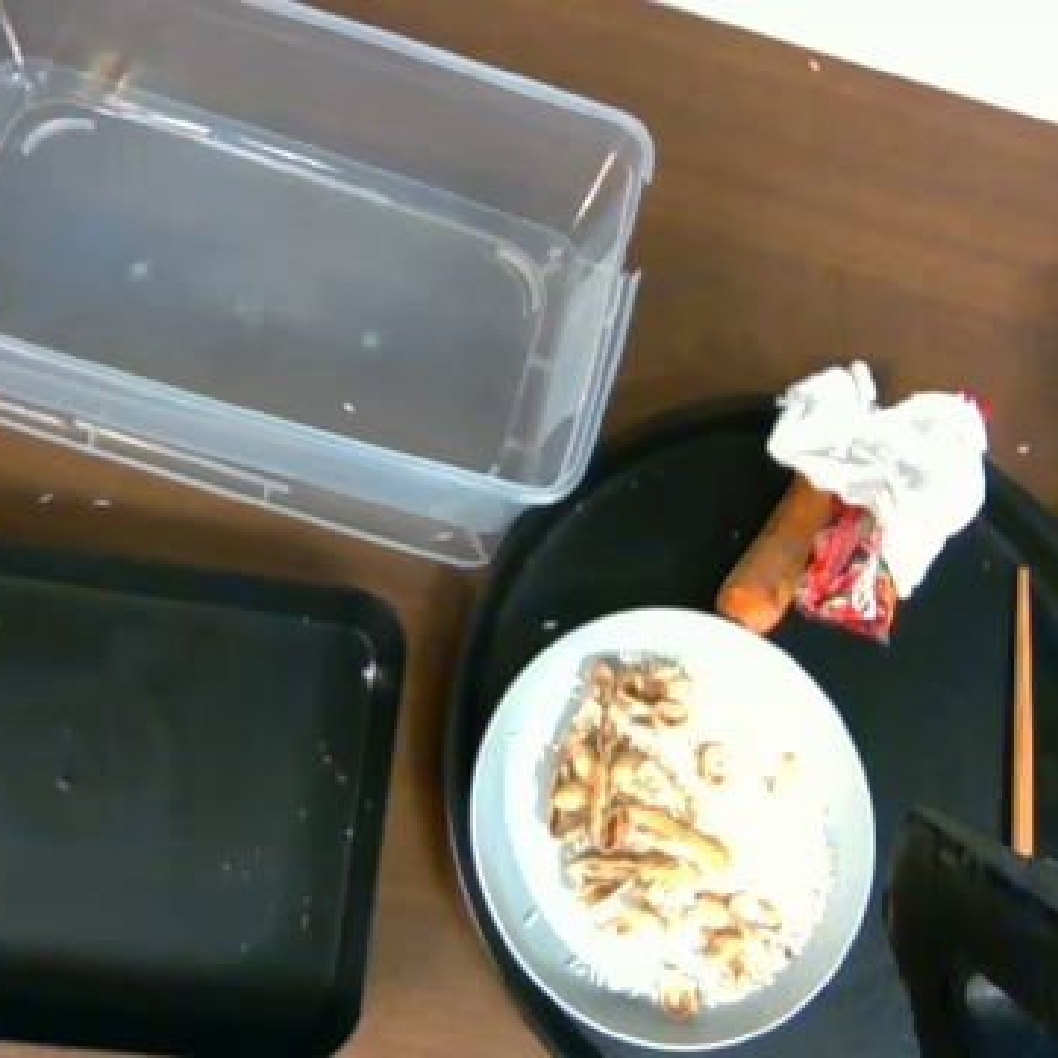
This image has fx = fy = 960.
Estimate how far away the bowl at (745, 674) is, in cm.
45.1
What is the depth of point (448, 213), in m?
0.50
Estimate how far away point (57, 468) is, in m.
0.44
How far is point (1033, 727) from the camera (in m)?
0.48
